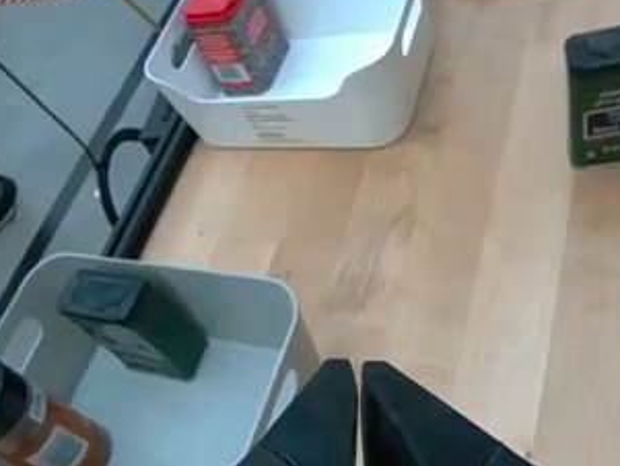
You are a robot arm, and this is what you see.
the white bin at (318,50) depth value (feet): 1.9
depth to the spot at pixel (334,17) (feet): 1.8
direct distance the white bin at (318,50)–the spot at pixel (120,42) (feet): 6.4
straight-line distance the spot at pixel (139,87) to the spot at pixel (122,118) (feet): 0.4
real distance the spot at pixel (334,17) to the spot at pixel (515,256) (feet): 0.9
